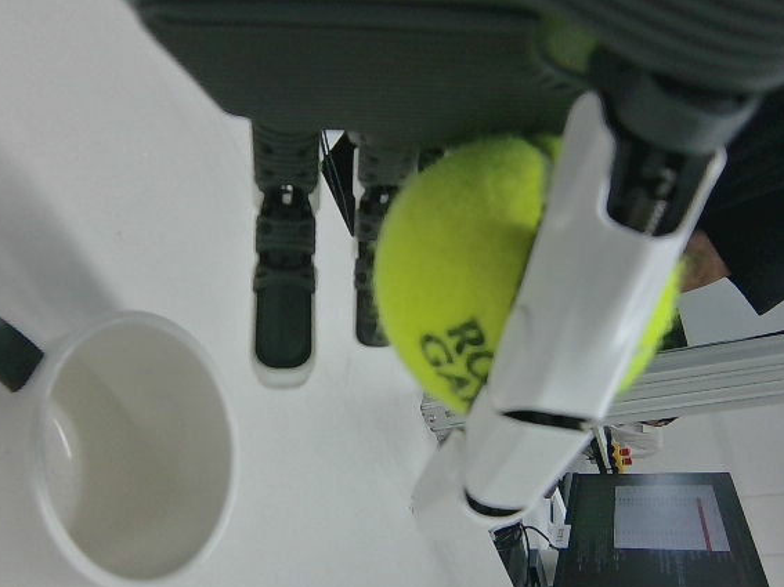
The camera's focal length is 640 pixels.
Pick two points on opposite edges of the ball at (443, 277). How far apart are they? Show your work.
Physical size ≈ 4.3 cm
Opposite edges: (413, 376), (486, 140)
Apparent size = √((486 − 413)² + (376 − 140)²) = 247 px
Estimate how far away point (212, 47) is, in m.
0.08
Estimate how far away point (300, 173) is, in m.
0.14
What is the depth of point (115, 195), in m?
0.34
